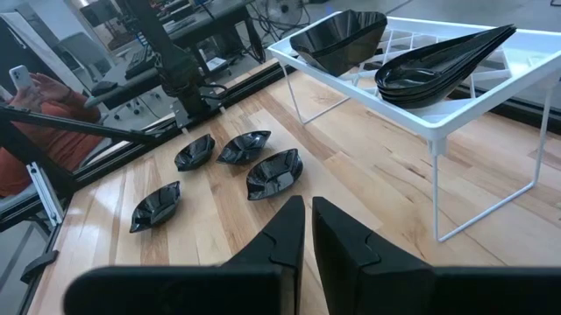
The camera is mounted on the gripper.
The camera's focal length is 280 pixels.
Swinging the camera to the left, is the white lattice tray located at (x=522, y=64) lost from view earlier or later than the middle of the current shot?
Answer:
Earlier.
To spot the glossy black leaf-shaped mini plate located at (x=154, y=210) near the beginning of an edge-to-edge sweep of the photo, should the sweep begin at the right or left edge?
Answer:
Left.
